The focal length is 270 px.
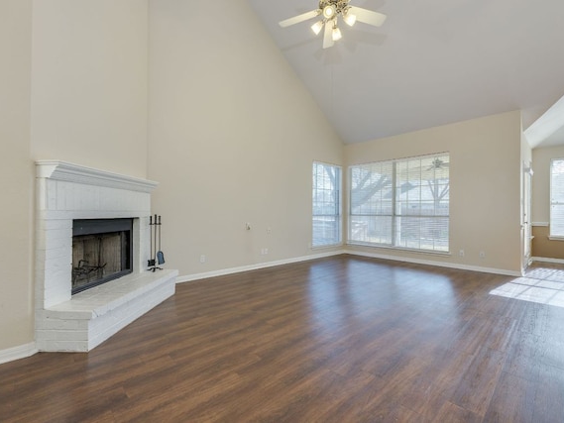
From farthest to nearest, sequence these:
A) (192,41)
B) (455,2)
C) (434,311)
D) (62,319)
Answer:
(192,41) > (455,2) > (434,311) > (62,319)

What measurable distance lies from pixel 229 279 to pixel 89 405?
117 inches

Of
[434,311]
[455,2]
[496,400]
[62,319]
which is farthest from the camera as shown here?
[455,2]

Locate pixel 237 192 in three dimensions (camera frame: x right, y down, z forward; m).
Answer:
(-0.84, -0.35, 5.15)

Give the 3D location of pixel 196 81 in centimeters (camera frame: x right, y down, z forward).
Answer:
(-141, -216, 456)

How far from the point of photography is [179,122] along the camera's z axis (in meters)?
4.37

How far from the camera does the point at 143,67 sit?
12.2 feet

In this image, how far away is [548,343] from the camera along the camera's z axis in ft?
7.93

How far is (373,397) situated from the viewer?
1722 millimetres

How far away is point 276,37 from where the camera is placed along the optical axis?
224 inches

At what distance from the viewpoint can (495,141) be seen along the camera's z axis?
16.6ft

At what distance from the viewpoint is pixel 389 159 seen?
6.59m

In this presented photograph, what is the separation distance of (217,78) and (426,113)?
4.24 metres

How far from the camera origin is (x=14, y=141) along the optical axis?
2.25 metres

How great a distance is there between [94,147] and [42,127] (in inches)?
22.4

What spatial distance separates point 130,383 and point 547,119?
24.4ft

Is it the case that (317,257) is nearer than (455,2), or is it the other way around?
(455,2)

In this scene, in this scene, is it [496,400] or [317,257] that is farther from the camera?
[317,257]

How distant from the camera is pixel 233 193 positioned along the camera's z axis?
201 inches

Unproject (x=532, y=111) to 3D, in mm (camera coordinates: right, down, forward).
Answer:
(4475, -1785, 4753)

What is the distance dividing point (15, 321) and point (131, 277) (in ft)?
4.07

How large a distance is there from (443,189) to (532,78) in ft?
7.54

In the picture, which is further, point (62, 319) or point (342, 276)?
point (342, 276)
